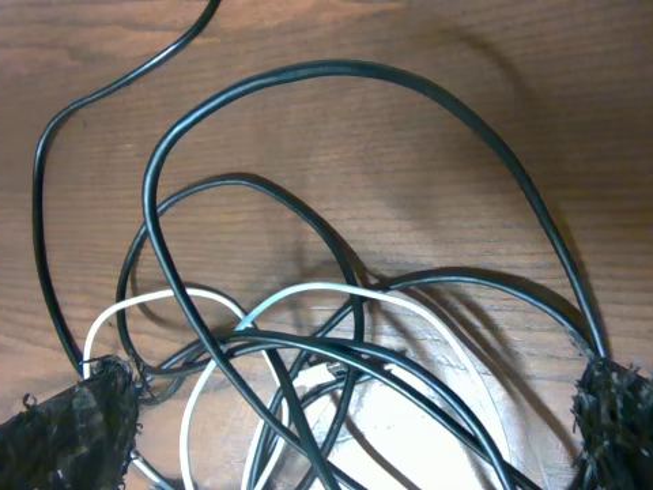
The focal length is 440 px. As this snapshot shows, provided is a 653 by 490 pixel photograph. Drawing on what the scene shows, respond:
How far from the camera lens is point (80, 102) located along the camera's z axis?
0.888 feet

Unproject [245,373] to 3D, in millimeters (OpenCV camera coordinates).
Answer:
(-41, 66, 230)

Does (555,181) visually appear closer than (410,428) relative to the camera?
Yes

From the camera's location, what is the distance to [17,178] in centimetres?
29.2

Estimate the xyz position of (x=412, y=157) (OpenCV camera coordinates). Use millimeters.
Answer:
(40, -40, 199)

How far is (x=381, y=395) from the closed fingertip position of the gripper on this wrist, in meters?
0.116

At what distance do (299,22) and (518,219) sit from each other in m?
0.143

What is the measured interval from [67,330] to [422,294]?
217mm

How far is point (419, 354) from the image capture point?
19.7cm

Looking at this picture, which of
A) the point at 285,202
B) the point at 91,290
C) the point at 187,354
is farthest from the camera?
the point at 91,290

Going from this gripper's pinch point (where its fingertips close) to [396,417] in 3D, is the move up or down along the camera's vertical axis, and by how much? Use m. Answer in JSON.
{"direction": "down", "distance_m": 0.045}

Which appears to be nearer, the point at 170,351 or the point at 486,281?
the point at 486,281

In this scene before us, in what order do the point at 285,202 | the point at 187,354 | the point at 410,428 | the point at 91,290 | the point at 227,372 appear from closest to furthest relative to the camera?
the point at 227,372, the point at 410,428, the point at 285,202, the point at 187,354, the point at 91,290

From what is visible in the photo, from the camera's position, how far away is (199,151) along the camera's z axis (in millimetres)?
241

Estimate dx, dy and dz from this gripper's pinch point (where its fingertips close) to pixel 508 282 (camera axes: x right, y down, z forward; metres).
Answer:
(0.073, -0.018, 0.088)

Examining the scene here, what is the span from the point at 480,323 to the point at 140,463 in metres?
0.204

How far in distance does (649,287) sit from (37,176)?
0.335 m

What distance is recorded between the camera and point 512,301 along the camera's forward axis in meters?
0.183

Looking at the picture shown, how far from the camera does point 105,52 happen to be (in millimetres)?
266

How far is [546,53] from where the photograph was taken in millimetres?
179

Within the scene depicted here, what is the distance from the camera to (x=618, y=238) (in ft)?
0.554

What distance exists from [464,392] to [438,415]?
0.100 feet

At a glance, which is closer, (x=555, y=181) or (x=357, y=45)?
(x=555, y=181)

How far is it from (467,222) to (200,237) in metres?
0.138

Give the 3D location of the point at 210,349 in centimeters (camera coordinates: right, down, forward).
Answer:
(-4.5, 4.1, 17.5)

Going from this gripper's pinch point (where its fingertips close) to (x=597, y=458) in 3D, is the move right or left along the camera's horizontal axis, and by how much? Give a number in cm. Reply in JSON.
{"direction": "right", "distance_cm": 5.0}

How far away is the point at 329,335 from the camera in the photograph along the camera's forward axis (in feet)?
0.700
